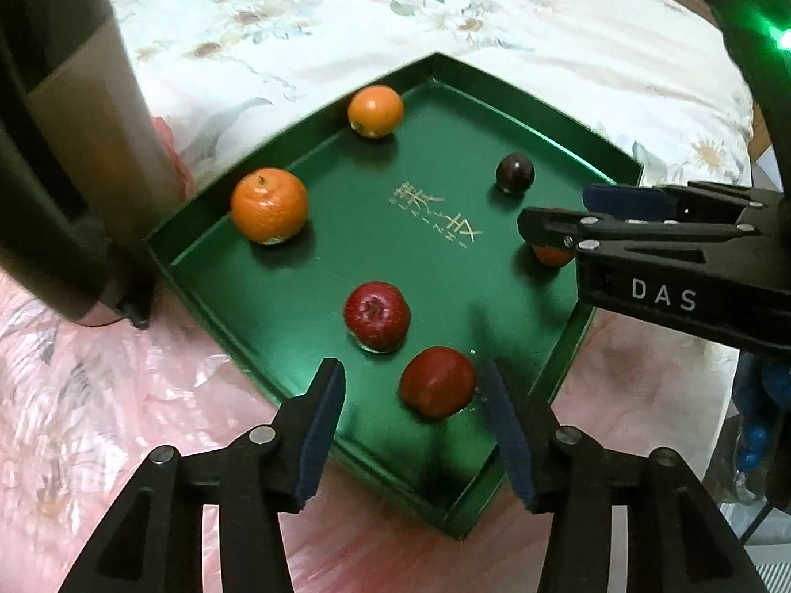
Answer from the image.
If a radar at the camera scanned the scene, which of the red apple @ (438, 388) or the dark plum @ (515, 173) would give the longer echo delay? The dark plum.
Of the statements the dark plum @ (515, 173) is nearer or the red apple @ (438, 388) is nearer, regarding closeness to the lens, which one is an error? The dark plum is nearer.
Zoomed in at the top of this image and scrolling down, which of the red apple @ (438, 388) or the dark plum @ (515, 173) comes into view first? The dark plum.
